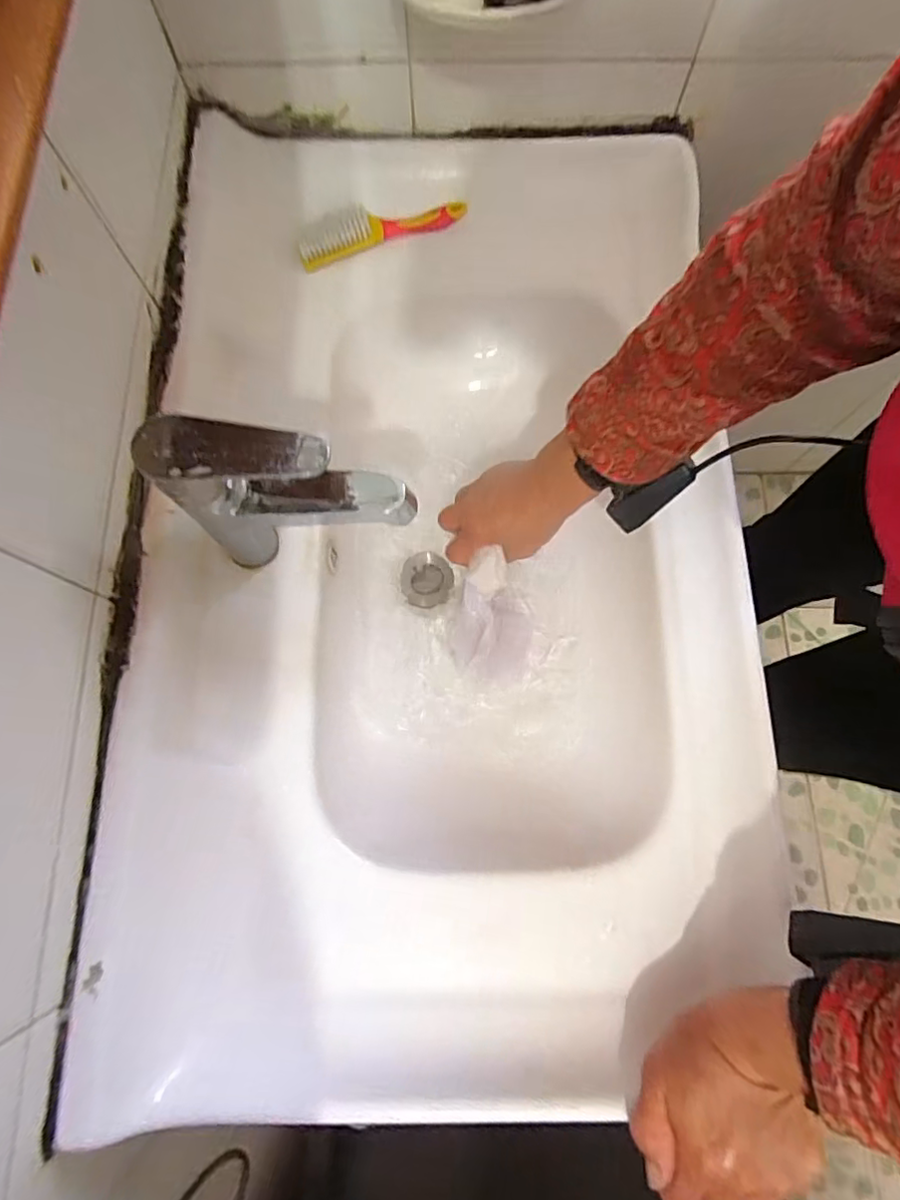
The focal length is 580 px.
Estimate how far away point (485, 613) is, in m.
0.516
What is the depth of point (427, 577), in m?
0.618
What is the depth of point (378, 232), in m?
0.565
